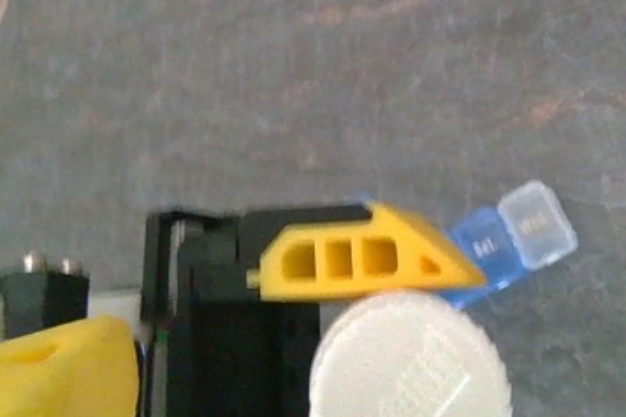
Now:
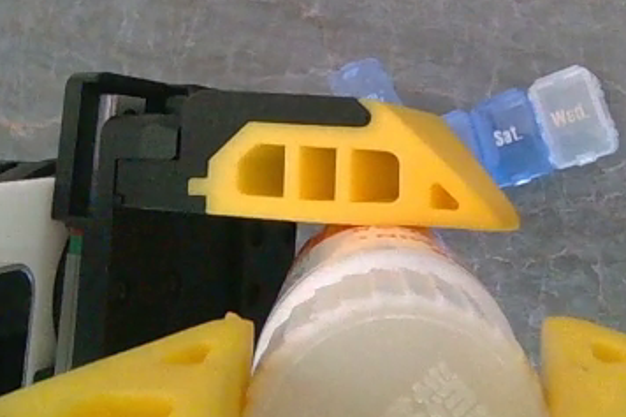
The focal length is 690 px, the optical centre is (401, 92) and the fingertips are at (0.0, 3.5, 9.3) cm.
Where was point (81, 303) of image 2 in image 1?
[169, 392]
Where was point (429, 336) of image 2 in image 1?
[422, 326]
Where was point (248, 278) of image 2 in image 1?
[287, 362]
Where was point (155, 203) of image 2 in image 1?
[224, 294]
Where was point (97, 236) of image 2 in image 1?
[180, 329]
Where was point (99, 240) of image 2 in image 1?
[181, 331]
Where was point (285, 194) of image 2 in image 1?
[317, 277]
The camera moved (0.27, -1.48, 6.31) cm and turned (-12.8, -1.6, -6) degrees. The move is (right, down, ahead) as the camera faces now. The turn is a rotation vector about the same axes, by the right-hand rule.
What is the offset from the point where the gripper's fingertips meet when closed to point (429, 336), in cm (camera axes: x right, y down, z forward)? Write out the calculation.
Match in image 1: (422, 326)
Lens distortion: small
Corrected for the turn = (422, 326) rotated by (12.8, 1.6, 6) degrees = (424, 166)
Parallax in y = 166 - 336 = -170 px
Pixels from centre = 166 - 92 = 74 px
Depth = (focal length · move down - pixels from centre · move ahead) / parallax = (690 · (-1.48) - 74 · 6.31) / (-170) = (-1021.2 - 466.94) / (-170) = -1488.14 / (-170) = 8.8 cm
Right of the camera = (x - centre x) · depth / focal length = (429 - 401) · 8.8 / 690 = 0.4 cm
Down from the camera = (y - centre y) · depth / focal length = (336 - 92) · 8.8 / 690 = 3.1 cm
From the fingertips = (right, down, depth) - fingertips = (0.4, 3.1, 8.8) - (0.0, 3.5, 9.3) = (0.4, -0.4, -0.5) cm
Would closing now pinch that exact spot? yes
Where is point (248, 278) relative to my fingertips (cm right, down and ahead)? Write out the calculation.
Match in image 1: (287, 362)
Lens distortion: small
Corrected for the turn = (287, 362) rotated by (12.8, 1.6, 6) degrees = (294, 184)
Parallax in y = 184 - 278 = -94 px
Pixels from centre = 184 - 92 = 92 px
Depth = (focal length · move down - pixels from centre · move ahead) / parallax = (690 · (-1.48) - 92 · 6.31) / (-94) = (-1021.2 - 580.52) / (-94) = -1601.72 / (-94) = 17.0 cm
Right of the camera = (x - centre x) · depth / focal length = (248 - 401) · 17.0 / 690 = -3.8 cm
Down from the camera = (y - centre y) · depth / focal length = (278 - 92) · 17.0 / 690 = 4.6 cm
From the fingertips = (right, down, depth) - fingertips = (-3.8, 4.6, 17.0) - (0.0, 3.5, 9.3) = (-3.8, 1.1, 7.7) cm
Would closing now pinch that exact spot? no
